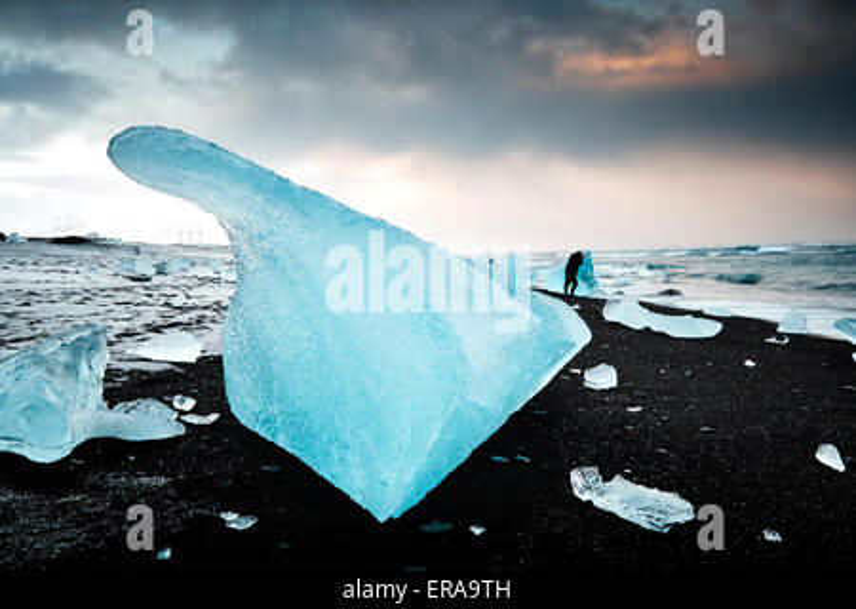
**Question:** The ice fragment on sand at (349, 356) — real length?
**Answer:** around 4.9 feet

